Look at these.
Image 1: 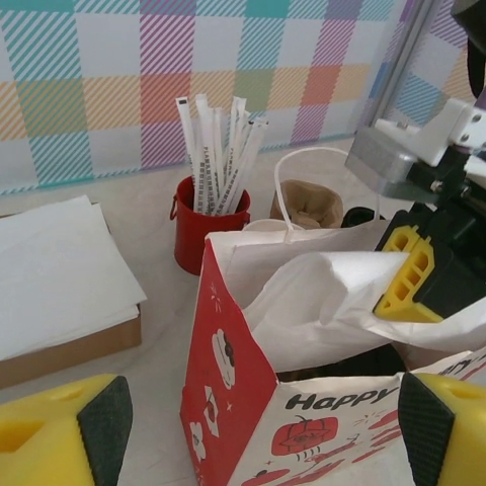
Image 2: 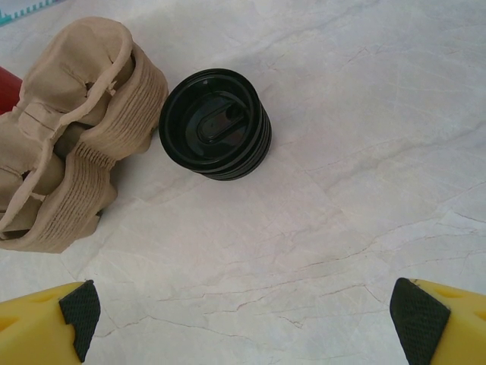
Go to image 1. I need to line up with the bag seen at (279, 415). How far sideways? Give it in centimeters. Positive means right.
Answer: +0.9
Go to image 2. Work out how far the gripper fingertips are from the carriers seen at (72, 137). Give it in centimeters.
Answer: 23.4
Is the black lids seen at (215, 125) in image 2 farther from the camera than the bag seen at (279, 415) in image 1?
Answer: yes
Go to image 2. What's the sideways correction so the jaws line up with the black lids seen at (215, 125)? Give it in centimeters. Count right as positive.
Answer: -2.4
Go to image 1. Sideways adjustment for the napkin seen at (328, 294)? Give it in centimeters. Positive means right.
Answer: +3.7
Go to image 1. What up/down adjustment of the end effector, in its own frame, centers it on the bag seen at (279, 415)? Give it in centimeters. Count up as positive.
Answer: -10.3
